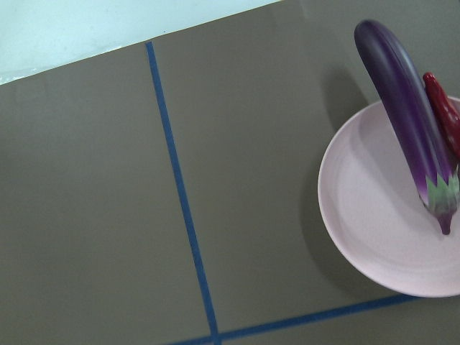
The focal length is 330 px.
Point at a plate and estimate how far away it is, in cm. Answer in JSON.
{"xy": [379, 223], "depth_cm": 38.6}
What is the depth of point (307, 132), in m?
0.41
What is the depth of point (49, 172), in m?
0.45
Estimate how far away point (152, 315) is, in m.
0.41
